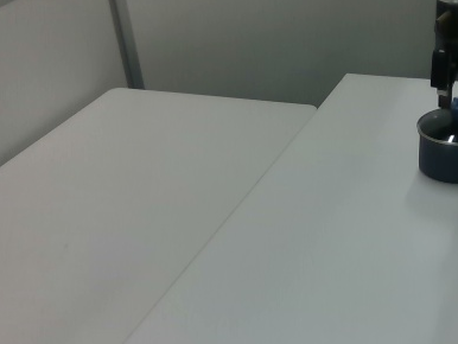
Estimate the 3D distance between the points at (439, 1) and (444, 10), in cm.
2.7
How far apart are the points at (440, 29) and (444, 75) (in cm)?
7.3
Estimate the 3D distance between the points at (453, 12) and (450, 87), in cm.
11.3
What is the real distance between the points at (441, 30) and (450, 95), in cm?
10.3
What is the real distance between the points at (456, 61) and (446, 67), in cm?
4.2
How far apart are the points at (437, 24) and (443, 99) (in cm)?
11.6
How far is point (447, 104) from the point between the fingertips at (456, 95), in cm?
5.0
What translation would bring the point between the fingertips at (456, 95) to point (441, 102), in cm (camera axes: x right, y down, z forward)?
-3.2, 2.1, -3.9
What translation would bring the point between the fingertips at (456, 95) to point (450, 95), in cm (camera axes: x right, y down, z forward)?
-2.0, 1.2, -5.0
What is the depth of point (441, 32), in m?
1.13
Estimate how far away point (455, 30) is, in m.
1.11
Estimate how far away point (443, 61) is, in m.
1.12
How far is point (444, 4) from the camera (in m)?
1.11
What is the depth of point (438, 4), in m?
1.11
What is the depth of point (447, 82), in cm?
114.0
